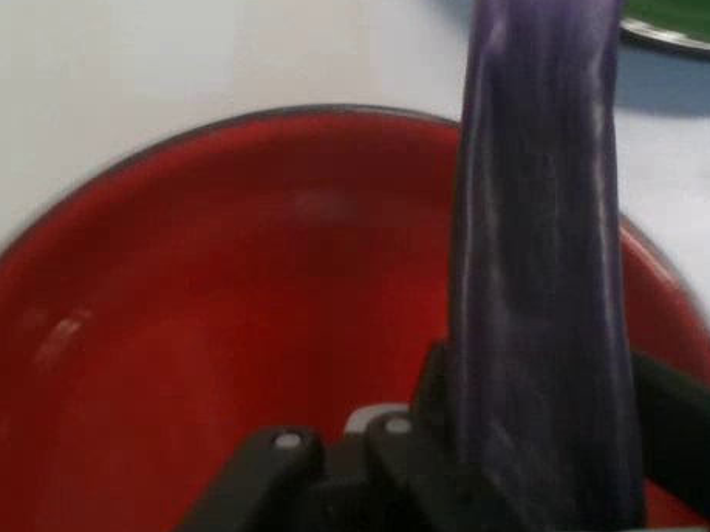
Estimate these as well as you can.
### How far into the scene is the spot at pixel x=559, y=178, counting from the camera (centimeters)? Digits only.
15.4

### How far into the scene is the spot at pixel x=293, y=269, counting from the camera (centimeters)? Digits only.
29.6

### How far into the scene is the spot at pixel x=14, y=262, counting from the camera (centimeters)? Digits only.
25.8

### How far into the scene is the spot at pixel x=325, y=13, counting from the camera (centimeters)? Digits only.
32.0

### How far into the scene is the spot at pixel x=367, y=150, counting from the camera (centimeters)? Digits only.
28.9

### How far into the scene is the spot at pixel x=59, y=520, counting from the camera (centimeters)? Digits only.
27.7

